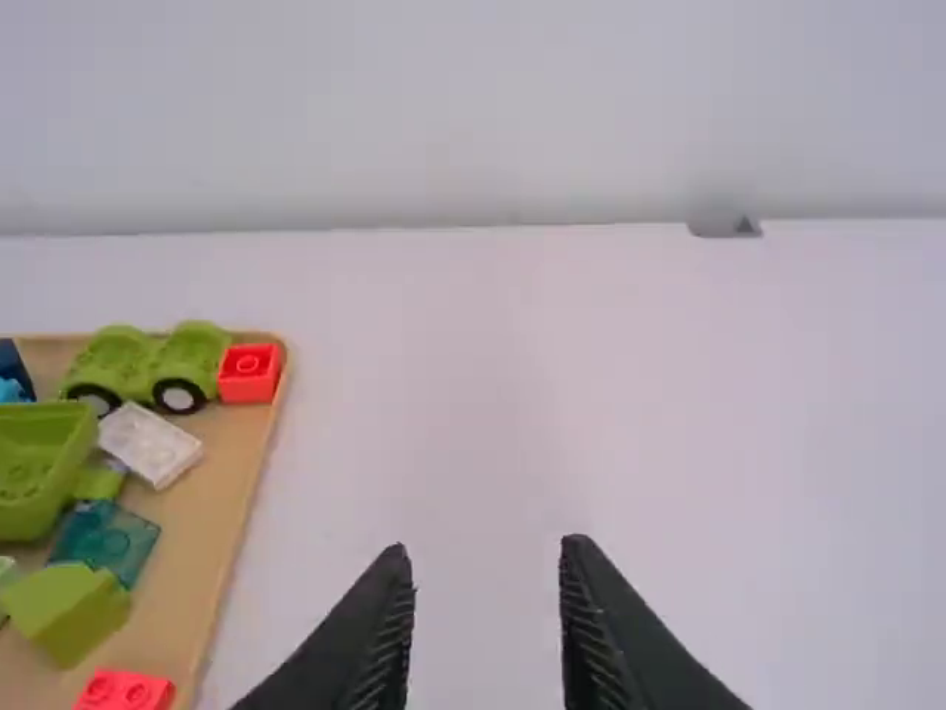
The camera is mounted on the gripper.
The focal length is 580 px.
> I'd like the distance from the camera to the green wheeled car at (145, 363).
I'd estimate 0.354 meters.
> how wide would u say the red brick at (249, 372) is
About 0.037 meters.
> what depth is the red brick at (249, 372) at
Approximately 0.354 meters.
